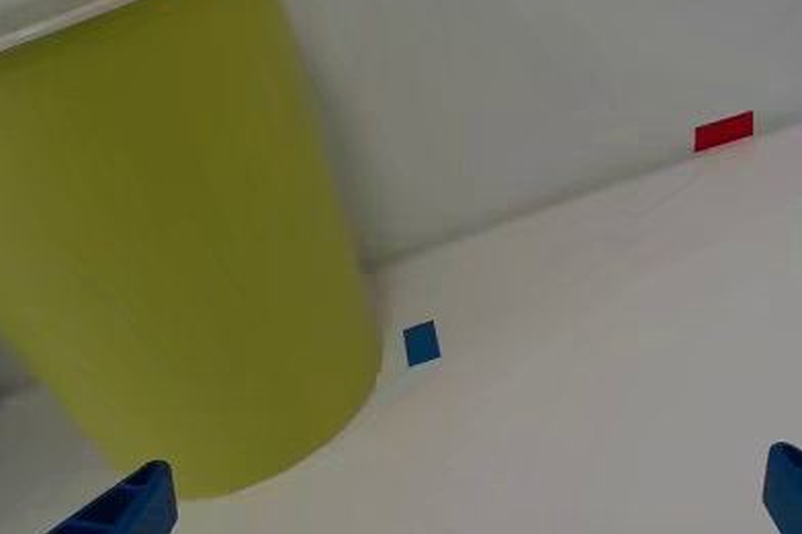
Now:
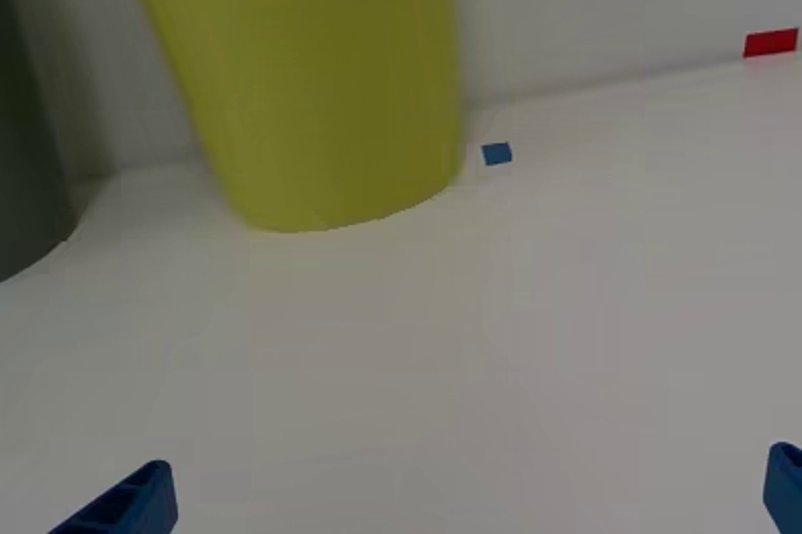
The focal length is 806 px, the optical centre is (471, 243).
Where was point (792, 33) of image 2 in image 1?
[746, 118]
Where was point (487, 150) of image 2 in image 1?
[410, 336]
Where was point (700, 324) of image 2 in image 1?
out of view
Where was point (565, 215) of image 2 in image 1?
[500, 459]
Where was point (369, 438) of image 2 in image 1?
out of view
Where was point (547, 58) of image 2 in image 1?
[471, 192]
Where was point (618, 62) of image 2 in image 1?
[554, 183]
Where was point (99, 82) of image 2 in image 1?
out of view
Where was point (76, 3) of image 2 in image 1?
out of view
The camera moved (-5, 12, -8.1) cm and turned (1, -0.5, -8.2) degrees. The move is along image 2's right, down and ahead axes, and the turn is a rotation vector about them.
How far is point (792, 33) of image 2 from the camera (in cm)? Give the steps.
In image 1: (746, 118)
Lens distortion: small
With the camera's turn undone = (746, 118) rotated by (-1, 0.5, 8.2) degrees = (767, 173)
Shift in y = 173 - 33 = 140 px
Pixels from centre = 173 - 243 = -70 px
Depth = (focal length * move down - pixels from centre * move ahead) / shift = (806 * 12 - (-70) * (-8.1)) / 140 = (9672 - 567) / 140 = 9105 / 140 = 65.0 cm
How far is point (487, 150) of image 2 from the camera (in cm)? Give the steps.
In image 1: (410, 336)
Lens distortion: small
With the camera's turn undone = (410, 336) rotated by (-1, 0.5, 8.2) degrees = (403, 341)
Shift in y = 341 - 150 = 191 px
Pixels from centre = 341 - 243 = 98 px
Depth = (focal length * move down - pixels from centre * move ahead) / shift = (806 * 12 - 98 * (-8.1)) / 191 = (9672 - (-793.8)) / 191 = 10465.8 / 191 = 54.8 cm
